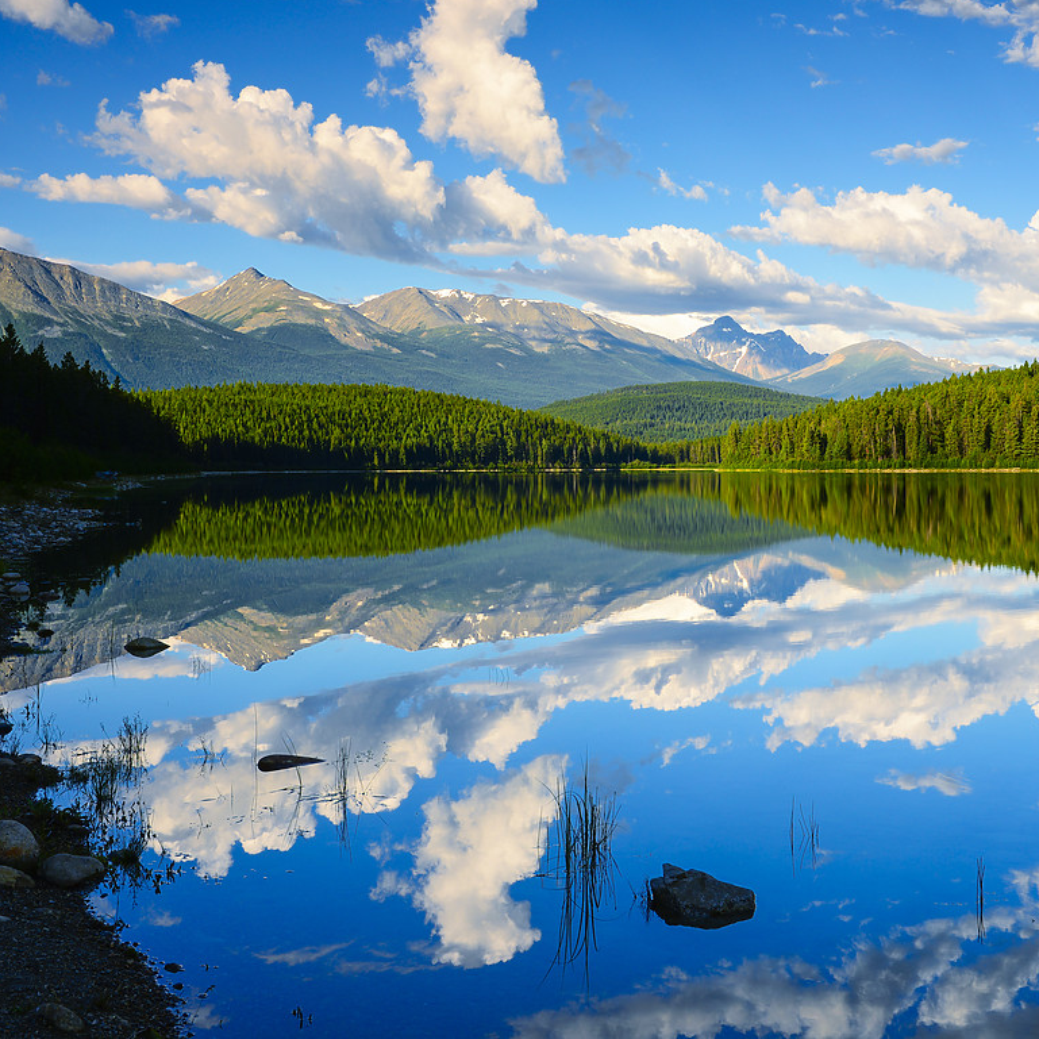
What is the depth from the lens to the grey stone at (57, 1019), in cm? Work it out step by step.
Edges: (38, 1007), (85, 1028)
Actual span parallel to the image plane ≈ 35.6 cm
Apparent span = √((85 - 38)² + (1028 - 1007)²) = 51 px
Focal length ≈ 940 px
Depth = focal length · actual span / apparent span = 940 · 35.6 / 51 = 656.2 cm
